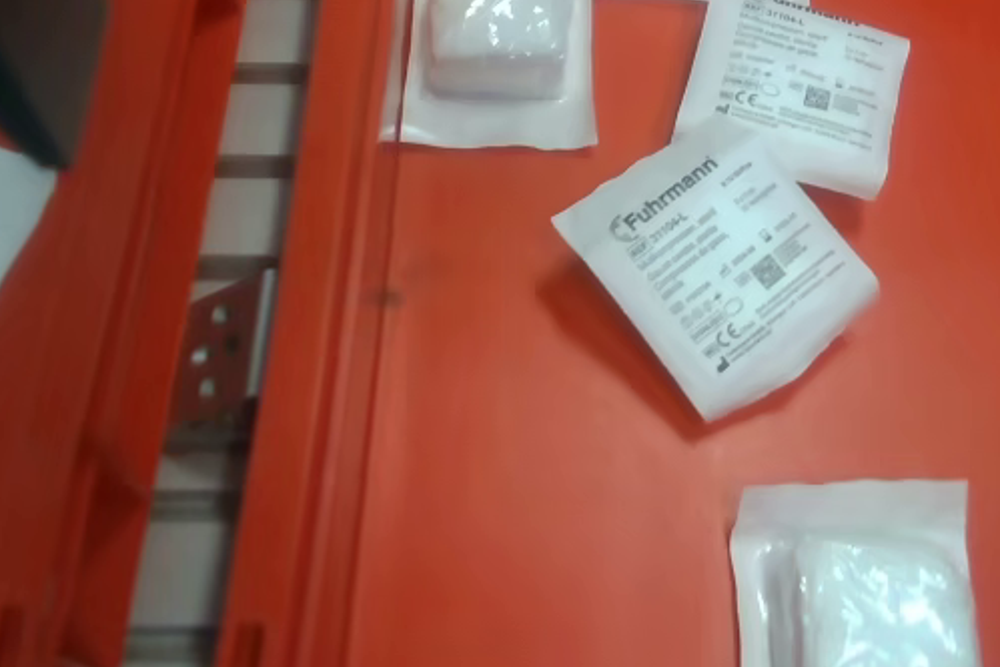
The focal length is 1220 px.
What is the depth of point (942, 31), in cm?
47.0
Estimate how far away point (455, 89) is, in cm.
44.3
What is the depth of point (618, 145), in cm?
44.2
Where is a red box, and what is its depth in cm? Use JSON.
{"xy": [497, 519], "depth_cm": 37.6}
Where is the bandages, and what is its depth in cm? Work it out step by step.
Location: (716, 271)
Edge pixels: (642, 158), (804, 367)
Size in the image = sqrt((804 - 642)^2 + (367 - 158)^2) = 264 px
True size: about 8.4 cm
Depth = focal length * true size / size in the image = 1220 * 8.4 / 264 = 38.8 cm
